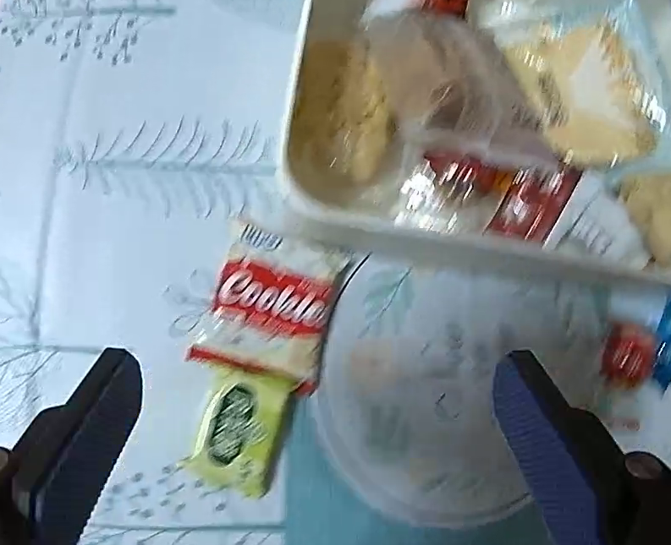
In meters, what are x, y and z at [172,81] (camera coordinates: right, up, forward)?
(-0.101, 0.117, 0.296)

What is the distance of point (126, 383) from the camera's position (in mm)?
105

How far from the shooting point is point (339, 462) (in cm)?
28.0

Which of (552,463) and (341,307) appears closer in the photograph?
(552,463)

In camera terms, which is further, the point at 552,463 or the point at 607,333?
the point at 607,333

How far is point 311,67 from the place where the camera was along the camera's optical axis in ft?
0.919

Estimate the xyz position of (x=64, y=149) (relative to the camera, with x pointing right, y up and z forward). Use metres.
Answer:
(-0.160, 0.070, 0.274)

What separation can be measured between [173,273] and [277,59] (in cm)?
15.2

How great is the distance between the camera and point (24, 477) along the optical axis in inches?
2.67

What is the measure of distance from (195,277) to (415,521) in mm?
191

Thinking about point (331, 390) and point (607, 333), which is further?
point (607, 333)

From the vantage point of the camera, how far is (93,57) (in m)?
0.287

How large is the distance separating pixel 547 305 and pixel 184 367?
0.748 ft

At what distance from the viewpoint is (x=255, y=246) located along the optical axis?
0.928 ft

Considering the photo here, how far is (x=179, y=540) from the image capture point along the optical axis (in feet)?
0.834

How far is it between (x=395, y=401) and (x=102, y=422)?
22.0 cm

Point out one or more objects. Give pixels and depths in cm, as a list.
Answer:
- red wrapped snack (624, 353): 31.5 cm
- red-and-white cookie pack (273, 311): 27.3 cm
- white bin (493, 243): 23.5 cm
- yellow-green pack (239, 433): 25.5 cm

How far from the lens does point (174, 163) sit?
288 mm
